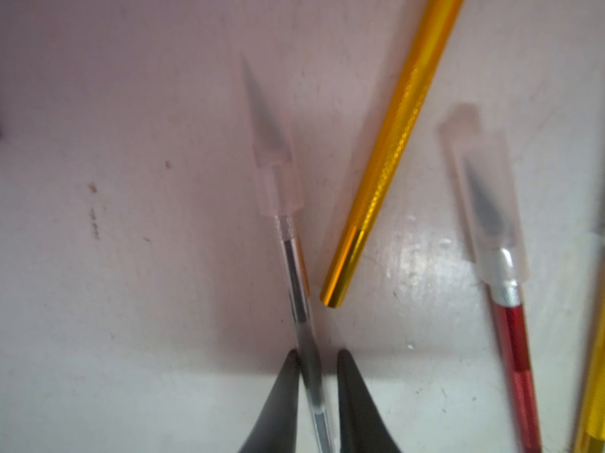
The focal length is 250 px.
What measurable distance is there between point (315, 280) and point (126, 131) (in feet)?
0.225

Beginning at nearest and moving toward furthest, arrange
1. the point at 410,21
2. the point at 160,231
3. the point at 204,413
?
1. the point at 410,21
2. the point at 160,231
3. the point at 204,413

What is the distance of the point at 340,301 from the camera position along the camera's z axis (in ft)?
0.271

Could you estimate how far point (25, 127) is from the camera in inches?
2.98

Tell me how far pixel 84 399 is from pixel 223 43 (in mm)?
140

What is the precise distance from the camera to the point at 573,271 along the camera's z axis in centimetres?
7.5

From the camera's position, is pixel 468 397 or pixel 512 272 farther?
pixel 468 397

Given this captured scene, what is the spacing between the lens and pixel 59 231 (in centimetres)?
8.6

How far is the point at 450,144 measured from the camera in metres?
0.066

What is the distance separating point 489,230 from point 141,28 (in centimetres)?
10.6

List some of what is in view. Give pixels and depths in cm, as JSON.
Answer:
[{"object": "silver knife", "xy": [298, 282], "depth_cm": 8.3}]

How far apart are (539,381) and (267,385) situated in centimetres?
10.3

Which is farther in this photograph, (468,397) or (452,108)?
(468,397)

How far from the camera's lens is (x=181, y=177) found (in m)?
0.077

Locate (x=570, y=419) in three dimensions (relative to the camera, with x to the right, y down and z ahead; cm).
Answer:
(10.7, 7.3, 9.6)

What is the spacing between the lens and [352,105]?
66 mm

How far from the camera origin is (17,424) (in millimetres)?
120

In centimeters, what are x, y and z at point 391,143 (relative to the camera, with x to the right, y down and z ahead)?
(2.3, -2.0, 6.5)
